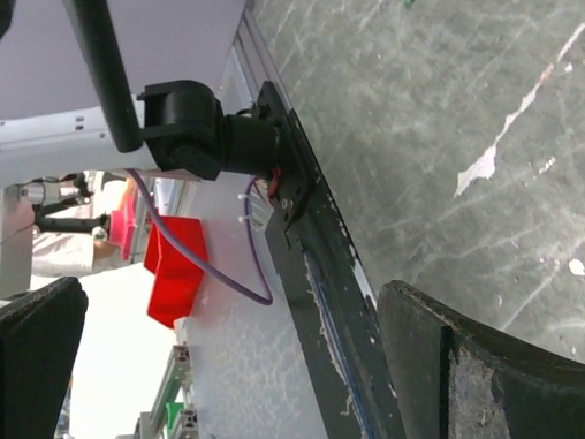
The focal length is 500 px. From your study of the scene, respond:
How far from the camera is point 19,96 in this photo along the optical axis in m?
0.738

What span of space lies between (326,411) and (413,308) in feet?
1.078

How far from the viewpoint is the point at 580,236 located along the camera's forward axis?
240mm

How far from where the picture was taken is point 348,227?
424mm

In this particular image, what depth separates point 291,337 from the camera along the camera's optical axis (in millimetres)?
494

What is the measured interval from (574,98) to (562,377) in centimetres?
21.5

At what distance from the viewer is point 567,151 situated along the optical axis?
249 millimetres

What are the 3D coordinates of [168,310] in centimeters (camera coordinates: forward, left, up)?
(84.4, 21.4, -15.7)

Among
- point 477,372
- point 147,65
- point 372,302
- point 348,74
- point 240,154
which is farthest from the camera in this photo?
point 147,65

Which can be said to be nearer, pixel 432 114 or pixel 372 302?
pixel 432 114

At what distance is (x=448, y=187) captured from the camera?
1.053ft

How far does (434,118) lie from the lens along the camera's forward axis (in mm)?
340

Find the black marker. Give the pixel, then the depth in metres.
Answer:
(99, 61), 0.184 metres

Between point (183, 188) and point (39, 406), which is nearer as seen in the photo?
point (39, 406)

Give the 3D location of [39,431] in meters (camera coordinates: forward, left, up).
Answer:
(0.110, 0.059, -0.049)

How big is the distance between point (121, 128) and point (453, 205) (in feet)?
0.676

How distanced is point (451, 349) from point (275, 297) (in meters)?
0.449

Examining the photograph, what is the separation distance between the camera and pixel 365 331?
385mm
